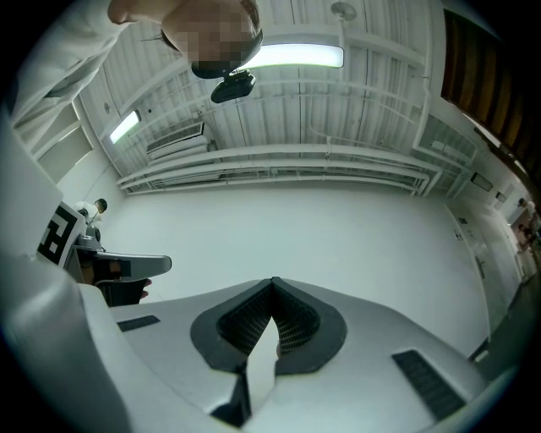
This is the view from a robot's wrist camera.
- Locate a wall and estimate the distance from the camera (millimetres).
- (321,228), 1121 mm
